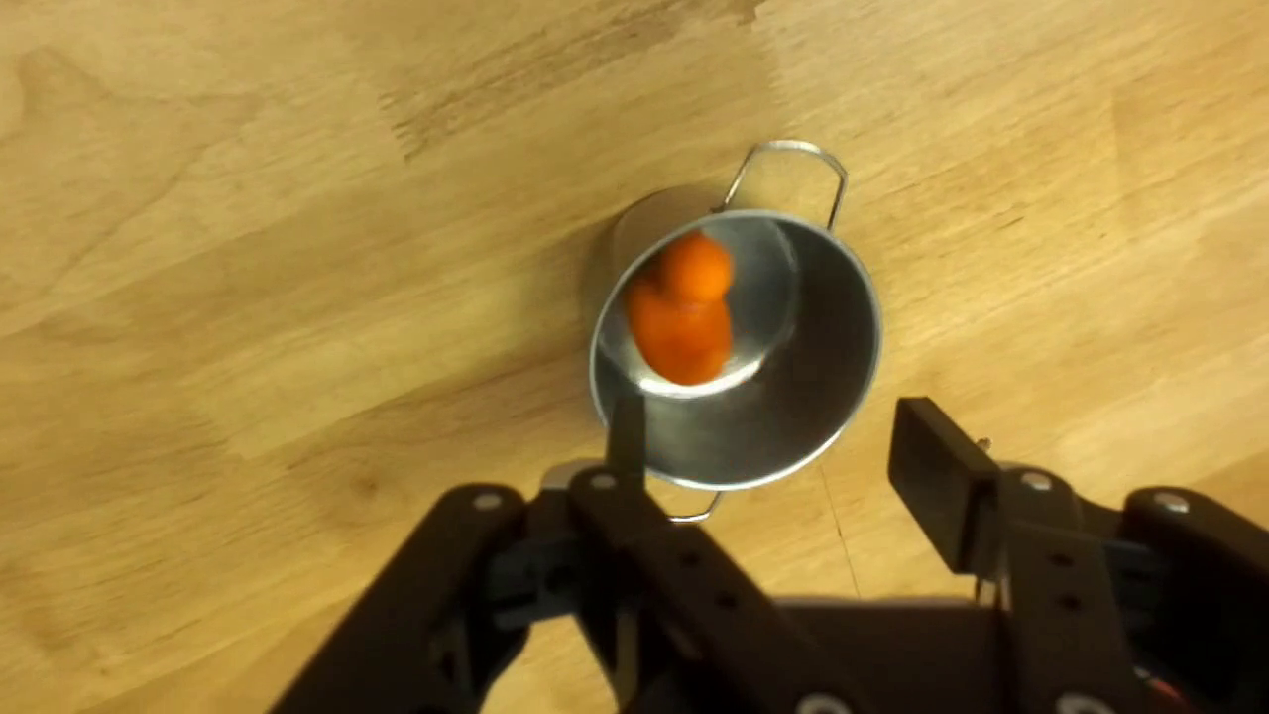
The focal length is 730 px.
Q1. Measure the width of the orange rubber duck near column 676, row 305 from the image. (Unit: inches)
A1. 1.4 inches

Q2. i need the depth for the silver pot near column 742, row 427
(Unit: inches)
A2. 10.9 inches

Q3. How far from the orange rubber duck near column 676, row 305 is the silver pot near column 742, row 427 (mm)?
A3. 62 millimeters

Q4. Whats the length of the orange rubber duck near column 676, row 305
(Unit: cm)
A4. 5.3 centimeters

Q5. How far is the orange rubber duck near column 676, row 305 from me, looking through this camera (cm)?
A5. 24.4 centimeters

